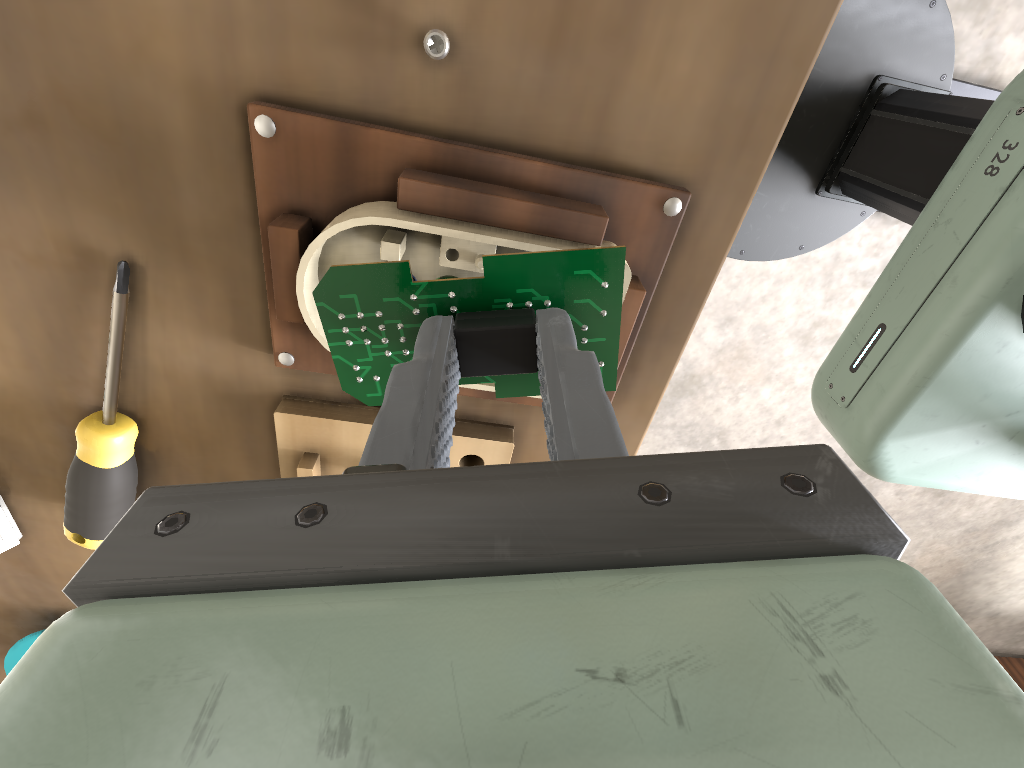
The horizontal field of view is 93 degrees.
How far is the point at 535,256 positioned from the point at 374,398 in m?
0.079

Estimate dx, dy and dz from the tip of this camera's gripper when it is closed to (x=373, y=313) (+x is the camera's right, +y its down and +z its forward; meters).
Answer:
(-0.041, -0.008, -0.002)

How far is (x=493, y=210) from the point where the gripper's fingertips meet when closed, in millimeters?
63

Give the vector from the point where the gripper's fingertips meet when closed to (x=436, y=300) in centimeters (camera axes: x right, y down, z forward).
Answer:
(-2.0, -1.2, -0.4)

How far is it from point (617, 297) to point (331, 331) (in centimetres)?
9.6

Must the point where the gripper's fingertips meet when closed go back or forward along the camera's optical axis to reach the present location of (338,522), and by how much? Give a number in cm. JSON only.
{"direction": "back", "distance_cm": 9.3}

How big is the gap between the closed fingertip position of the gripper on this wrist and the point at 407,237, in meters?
0.078

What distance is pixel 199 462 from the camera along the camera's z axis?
1.018ft

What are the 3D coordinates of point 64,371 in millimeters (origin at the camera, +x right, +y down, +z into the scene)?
(-247, -7, 269)

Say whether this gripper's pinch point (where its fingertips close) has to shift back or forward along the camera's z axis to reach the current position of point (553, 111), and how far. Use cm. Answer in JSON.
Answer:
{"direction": "forward", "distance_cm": 3.7}

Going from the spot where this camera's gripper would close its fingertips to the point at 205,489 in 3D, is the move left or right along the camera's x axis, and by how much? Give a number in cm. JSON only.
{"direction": "left", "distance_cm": 4.4}

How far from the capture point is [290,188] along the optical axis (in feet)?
0.677

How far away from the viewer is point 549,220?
198 mm

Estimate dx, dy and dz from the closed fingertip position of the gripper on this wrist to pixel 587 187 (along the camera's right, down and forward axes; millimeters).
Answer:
(37, -69, 45)

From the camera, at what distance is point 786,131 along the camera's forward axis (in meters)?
0.729

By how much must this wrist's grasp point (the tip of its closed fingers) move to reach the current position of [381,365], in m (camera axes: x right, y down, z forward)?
(-0.041, 0.009, 0.009)

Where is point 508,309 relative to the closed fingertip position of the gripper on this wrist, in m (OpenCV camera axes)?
(0.004, -0.009, -0.002)

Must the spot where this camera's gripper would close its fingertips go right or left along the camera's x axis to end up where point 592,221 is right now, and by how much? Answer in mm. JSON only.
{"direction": "right", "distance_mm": 38}

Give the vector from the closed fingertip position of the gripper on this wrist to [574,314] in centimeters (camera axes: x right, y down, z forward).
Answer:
(2.6, -0.8, 0.0)

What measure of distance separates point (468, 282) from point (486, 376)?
3.6 centimetres
